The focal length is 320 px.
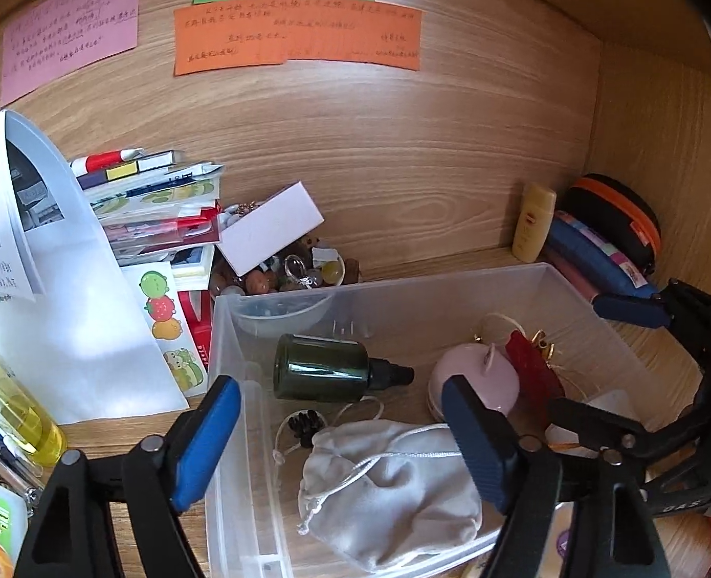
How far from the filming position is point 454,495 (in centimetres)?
11.9

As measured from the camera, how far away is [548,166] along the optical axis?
0.352 metres

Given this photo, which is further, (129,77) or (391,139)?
(391,139)

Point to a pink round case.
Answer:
[474,380]

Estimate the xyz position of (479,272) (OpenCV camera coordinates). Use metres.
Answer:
(0.089, -0.012, 0.214)

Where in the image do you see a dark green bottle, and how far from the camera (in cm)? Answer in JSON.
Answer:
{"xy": [326, 371], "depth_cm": 18.1}

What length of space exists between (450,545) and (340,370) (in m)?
0.119

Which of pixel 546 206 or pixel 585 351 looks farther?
pixel 546 206

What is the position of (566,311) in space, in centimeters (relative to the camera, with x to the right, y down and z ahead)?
(17.0, 1.7, 21.1)

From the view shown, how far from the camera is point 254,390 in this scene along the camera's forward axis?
19.7 cm

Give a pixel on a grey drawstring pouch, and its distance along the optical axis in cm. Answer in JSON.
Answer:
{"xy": [393, 488], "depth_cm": 11.1}

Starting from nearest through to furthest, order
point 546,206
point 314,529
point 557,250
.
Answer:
1. point 314,529
2. point 546,206
3. point 557,250

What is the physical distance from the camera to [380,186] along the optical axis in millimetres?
295

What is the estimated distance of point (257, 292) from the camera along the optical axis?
209 mm

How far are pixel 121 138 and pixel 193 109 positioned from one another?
0.214ft

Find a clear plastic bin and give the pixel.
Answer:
[393,283]

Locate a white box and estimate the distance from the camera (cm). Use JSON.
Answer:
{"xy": [269, 231], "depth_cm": 20.5}

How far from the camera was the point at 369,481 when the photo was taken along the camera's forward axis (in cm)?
11.2

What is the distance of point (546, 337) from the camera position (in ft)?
0.768

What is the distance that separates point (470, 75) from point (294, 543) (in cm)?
40.5

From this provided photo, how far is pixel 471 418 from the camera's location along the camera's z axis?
3.30 inches

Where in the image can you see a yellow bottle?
(8, 396)

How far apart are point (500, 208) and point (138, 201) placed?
1.267ft
